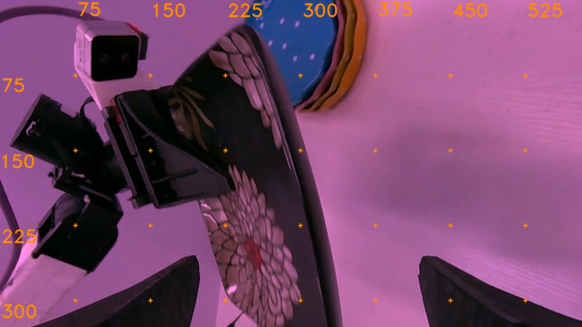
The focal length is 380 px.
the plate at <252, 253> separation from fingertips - 0.139 metres
